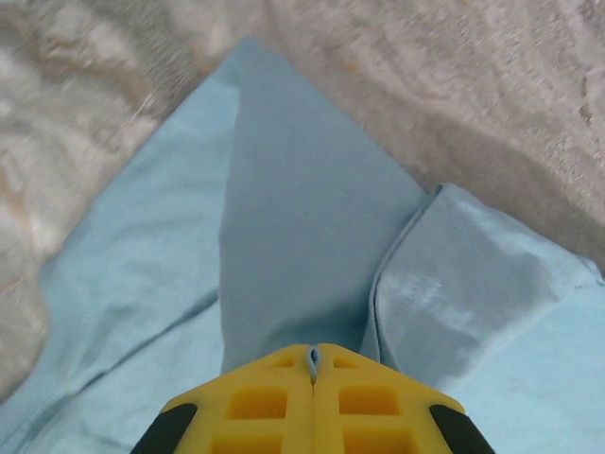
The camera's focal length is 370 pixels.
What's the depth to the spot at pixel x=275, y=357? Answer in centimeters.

about 8.1 centimeters

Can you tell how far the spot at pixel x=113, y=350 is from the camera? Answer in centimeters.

about 22.9 centimeters

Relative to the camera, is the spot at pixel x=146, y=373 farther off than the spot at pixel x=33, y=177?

yes

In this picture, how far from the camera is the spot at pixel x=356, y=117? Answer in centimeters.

about 19.4 centimeters

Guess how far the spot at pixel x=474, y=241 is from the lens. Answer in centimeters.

about 19.1 centimeters

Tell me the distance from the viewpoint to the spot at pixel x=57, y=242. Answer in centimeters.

about 20.7 centimeters

